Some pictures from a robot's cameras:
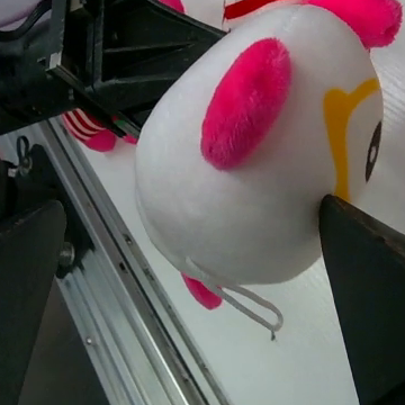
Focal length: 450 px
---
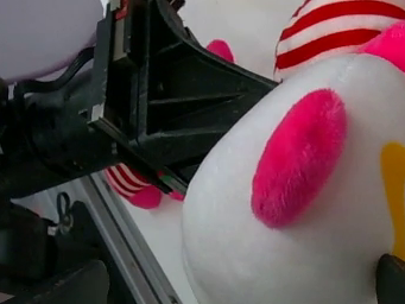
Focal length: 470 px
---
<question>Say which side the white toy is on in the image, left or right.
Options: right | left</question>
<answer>right</answer>
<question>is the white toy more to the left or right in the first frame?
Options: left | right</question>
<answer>right</answer>
